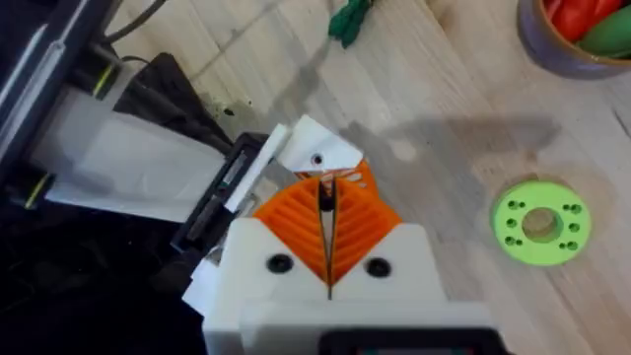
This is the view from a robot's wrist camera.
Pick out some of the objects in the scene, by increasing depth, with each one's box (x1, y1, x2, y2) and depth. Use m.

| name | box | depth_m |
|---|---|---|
| purple bowl | [518, 0, 631, 79] | 0.311 |
| lime green ring | [491, 180, 592, 266] | 0.362 |
| dark green object | [328, 0, 372, 48] | 0.390 |

